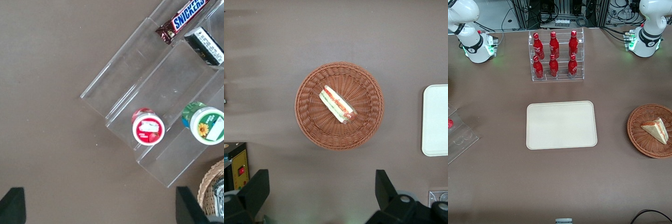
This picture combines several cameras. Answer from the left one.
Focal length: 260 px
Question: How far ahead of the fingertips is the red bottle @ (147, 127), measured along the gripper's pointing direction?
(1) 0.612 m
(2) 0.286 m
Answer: (2)

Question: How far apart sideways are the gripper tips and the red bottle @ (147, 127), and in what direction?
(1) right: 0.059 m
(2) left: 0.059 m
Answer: (1)

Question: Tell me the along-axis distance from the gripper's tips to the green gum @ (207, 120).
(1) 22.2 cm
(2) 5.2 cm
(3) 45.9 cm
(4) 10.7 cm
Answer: (1)

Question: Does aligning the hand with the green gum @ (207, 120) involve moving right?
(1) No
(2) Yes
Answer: (2)

